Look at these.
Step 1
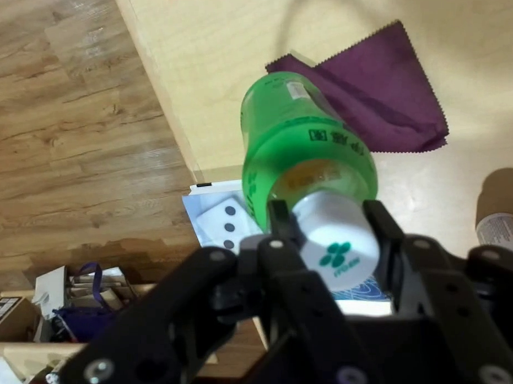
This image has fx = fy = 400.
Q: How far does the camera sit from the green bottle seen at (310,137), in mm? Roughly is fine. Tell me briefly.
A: Depth: 180 mm.
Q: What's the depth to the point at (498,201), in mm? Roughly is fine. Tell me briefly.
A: I'd estimate 466 mm.
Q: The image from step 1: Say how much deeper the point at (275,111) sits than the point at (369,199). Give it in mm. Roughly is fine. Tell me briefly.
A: I'd say 51 mm.
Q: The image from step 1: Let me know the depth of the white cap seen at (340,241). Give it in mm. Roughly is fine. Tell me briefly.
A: Around 140 mm.
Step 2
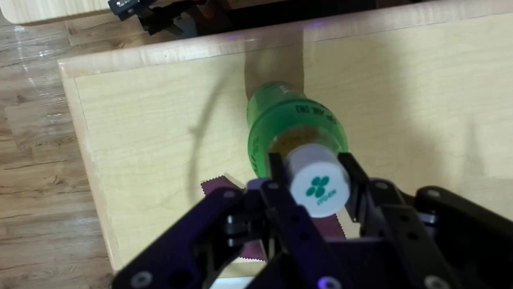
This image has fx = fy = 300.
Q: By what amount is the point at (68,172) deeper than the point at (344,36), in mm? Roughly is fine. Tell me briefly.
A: About 978 mm further away.
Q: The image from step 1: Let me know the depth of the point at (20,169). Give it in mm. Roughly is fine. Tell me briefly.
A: I'd say 1826 mm.
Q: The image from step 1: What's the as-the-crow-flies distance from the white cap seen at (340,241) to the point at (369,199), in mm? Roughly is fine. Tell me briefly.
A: Estimated: 32 mm.
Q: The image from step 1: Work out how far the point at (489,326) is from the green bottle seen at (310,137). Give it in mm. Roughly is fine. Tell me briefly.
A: It's about 111 mm.
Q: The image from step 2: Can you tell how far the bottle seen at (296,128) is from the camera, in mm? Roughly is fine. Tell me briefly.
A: It's roughly 177 mm from the lens.
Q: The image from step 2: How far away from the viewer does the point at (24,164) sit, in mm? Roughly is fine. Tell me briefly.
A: That's 1316 mm.
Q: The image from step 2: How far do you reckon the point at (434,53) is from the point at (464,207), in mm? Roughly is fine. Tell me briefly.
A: Somewhere around 283 mm.
